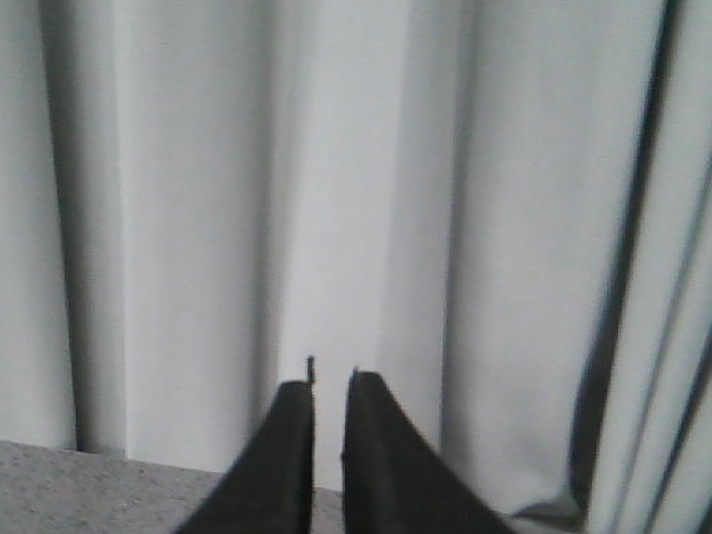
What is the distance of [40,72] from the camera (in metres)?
0.419

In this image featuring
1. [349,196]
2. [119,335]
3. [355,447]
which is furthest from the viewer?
[119,335]

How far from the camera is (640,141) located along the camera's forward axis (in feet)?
1.404

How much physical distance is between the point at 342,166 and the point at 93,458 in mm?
300

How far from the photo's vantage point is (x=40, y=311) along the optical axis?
1.539 feet

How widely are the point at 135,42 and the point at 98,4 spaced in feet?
0.192

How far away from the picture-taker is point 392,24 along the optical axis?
37.0 cm

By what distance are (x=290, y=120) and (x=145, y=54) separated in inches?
3.80

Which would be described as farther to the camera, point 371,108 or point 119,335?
point 119,335

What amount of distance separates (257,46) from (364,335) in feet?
0.653

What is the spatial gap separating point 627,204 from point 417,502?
1.344 feet

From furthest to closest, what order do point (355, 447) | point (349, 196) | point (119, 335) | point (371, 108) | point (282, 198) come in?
point (119, 335) → point (282, 198) → point (349, 196) → point (371, 108) → point (355, 447)

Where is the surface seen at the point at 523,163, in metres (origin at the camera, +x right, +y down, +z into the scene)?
(0.110, -0.068, 0.448)

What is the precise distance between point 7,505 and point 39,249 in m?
0.178

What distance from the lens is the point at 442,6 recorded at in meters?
0.374

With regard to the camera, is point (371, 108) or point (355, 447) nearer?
point (355, 447)

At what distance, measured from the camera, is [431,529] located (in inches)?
2.77

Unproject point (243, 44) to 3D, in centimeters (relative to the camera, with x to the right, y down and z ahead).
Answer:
(-6.9, -13.7, 41.1)

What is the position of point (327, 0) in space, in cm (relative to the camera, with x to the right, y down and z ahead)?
(-1.6, -15.4, 38.6)

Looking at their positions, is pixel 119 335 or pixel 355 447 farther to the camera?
pixel 119 335

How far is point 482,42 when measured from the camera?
41.8 cm

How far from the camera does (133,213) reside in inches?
16.76

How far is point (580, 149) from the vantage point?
0.434 metres
